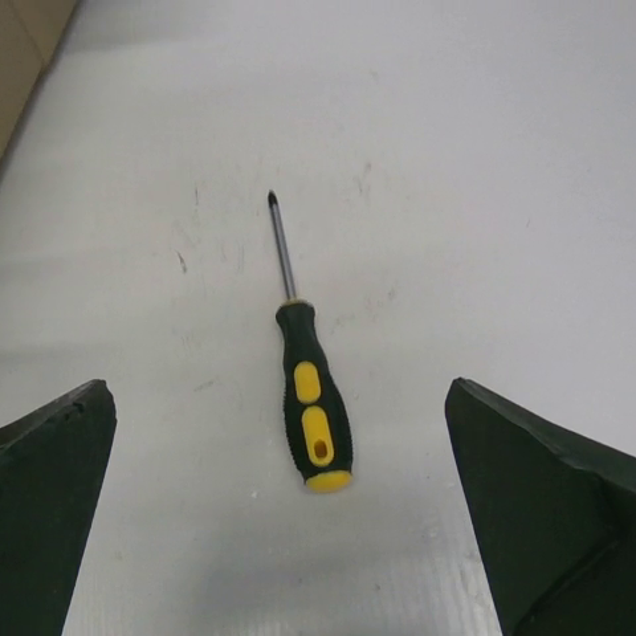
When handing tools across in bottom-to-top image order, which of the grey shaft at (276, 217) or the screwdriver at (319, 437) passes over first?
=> the screwdriver
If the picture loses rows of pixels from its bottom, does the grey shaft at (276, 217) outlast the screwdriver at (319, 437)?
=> yes
